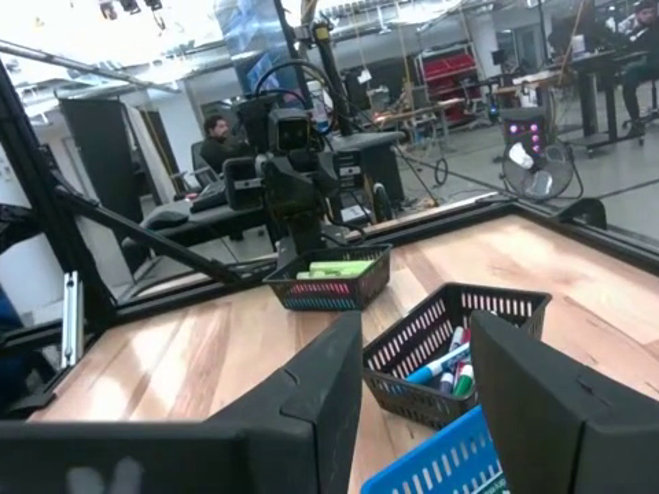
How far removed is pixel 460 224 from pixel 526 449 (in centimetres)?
72.7

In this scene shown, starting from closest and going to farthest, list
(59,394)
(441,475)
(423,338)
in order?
(441,475)
(423,338)
(59,394)

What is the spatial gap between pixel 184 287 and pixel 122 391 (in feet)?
0.923

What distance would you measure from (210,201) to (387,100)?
3180 millimetres

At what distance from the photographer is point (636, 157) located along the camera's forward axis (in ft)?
11.901

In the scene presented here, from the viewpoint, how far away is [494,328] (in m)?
0.090

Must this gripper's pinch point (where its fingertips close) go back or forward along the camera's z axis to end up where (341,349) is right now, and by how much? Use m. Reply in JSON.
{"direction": "back", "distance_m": 0.025}

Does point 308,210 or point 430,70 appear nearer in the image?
point 308,210

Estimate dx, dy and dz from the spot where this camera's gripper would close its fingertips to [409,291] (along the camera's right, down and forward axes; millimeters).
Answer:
(86, 40, 475)

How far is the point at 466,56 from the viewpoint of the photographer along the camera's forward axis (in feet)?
13.503

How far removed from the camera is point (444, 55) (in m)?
4.100

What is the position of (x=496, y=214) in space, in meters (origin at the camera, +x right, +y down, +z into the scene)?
(0.297, -0.057, 0.767)

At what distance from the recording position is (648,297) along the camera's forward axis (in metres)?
0.412

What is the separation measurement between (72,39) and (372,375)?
4.613 metres

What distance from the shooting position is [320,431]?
0.201 feet

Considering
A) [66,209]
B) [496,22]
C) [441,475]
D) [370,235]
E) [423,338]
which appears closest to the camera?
[441,475]

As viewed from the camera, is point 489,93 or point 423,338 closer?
point 423,338

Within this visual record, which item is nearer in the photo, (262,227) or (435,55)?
(262,227)

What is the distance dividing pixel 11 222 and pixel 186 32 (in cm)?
395.1

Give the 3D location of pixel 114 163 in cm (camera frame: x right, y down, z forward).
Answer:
(-161.0, -62.7, 353.1)

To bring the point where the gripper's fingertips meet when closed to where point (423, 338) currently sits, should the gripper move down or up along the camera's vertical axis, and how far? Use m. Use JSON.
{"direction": "down", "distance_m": 0.067}

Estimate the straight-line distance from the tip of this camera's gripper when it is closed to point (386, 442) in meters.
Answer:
0.267

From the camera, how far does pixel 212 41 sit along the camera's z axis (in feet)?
13.615

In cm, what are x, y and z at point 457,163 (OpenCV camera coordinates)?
(112.0, -72.2, 378.7)

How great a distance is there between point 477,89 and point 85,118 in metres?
3.316

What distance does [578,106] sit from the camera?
3.995 metres

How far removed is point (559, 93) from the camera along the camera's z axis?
398.7 cm
